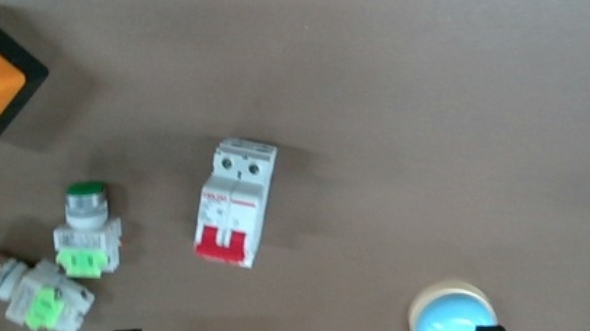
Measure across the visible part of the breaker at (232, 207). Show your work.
Physical span: about 8.5 cm
Endpoints: (222, 262), (245, 139)
Apparent span = sqrt((245 - 222)^2 + (262 - 139)^2) = 125 px
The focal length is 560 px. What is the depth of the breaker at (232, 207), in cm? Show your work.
Distance from the camera = focal length * physical span / apparent span = 560 * 8.5 / 125 = 38.1 cm
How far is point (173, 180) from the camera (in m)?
0.41
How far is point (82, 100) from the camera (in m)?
0.40
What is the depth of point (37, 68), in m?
0.39
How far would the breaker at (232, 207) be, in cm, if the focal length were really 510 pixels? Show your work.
Distance from the camera = focal length * physical span / apparent span = 510 * 8.5 / 125 = 34.7 cm
